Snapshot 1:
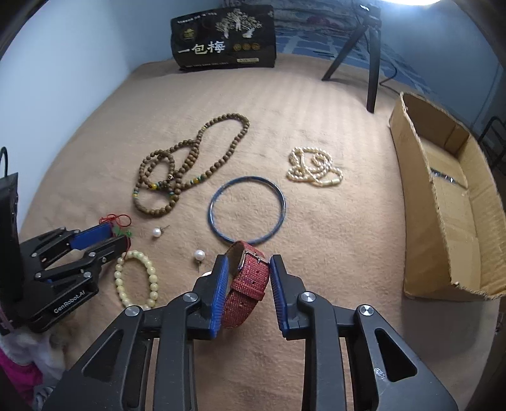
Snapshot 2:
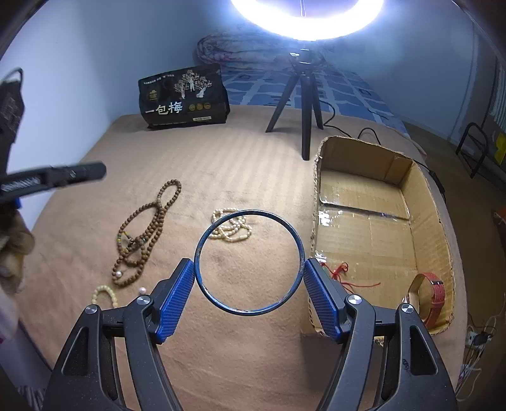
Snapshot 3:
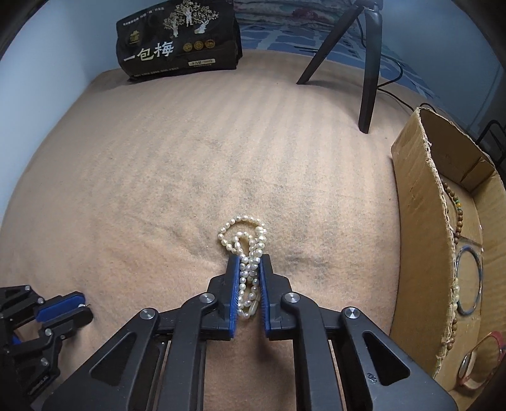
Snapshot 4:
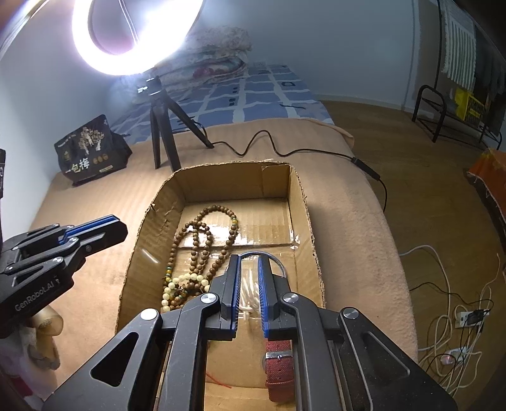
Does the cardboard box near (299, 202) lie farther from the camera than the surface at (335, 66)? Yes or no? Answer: No.
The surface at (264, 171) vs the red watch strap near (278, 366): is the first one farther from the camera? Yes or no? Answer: Yes.
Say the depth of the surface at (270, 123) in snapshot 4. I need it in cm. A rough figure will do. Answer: 43 cm.
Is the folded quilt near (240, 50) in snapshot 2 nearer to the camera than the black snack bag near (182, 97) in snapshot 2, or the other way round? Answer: The black snack bag.
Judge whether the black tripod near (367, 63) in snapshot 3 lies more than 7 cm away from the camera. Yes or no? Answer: Yes.
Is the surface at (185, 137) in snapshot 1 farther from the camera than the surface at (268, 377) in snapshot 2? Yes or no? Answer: Yes.
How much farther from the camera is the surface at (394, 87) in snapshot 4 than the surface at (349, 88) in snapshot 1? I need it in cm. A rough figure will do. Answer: 80 cm.
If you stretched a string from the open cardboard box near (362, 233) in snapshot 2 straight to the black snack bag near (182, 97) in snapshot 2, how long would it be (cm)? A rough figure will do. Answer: 47 cm.
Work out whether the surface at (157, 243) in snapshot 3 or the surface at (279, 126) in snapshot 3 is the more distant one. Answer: The surface at (279, 126) in snapshot 3.
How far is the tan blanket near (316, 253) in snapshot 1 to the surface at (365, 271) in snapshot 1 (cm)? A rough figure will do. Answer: 5 cm.
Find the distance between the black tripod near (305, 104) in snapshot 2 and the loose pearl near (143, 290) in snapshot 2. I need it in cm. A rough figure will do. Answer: 37 cm.
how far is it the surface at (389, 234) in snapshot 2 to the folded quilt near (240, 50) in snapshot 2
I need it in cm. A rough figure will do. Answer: 109 cm.
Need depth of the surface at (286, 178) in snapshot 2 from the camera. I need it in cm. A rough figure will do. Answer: 30 cm.
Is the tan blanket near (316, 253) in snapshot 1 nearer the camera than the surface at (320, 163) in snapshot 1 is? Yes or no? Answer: Yes.
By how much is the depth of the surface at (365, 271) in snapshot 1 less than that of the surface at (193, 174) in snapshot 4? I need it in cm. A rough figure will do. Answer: 11 cm.
